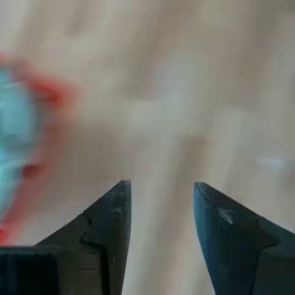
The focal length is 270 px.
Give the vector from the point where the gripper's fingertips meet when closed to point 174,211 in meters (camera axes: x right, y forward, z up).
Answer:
(0.021, 0.170, -0.048)

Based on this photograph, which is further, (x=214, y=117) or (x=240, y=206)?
(x=214, y=117)

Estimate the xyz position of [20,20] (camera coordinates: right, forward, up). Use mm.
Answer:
(-131, 269, 131)

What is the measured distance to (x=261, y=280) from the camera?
0.061 meters

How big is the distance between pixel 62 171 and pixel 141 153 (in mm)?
82

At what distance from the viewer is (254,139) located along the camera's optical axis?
0.979 feet

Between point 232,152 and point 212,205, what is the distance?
0.721 feet

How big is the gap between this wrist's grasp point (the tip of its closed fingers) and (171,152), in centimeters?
17.5

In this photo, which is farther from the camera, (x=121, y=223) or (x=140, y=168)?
(x=140, y=168)

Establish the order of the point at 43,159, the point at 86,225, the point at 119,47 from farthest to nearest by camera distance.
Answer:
the point at 119,47 → the point at 43,159 → the point at 86,225

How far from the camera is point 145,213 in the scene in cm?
27.5

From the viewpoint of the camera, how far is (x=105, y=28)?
11.09 inches

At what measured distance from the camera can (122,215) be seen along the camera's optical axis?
0.257ft

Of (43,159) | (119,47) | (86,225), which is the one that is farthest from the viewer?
(119,47)

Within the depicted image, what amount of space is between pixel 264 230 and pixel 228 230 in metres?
0.011

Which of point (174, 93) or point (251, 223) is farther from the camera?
point (174, 93)

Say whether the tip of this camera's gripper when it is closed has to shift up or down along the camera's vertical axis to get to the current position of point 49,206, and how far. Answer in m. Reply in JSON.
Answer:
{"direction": "down", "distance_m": 0.038}

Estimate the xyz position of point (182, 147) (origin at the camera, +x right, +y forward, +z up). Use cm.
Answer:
(3.7, 28.5, 0.0)

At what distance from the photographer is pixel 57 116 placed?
268 millimetres

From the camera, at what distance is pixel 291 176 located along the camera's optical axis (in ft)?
0.990

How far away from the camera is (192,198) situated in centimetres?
28.3

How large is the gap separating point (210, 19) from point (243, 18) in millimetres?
41

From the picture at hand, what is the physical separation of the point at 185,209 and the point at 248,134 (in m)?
0.110

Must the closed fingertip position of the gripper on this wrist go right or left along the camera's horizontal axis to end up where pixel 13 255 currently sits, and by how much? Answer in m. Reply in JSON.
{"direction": "left", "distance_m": 0.026}

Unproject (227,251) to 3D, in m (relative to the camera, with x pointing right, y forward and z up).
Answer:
(0.023, 0.078, -0.031)

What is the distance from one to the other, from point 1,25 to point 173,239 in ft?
0.923

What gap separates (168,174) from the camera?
281mm
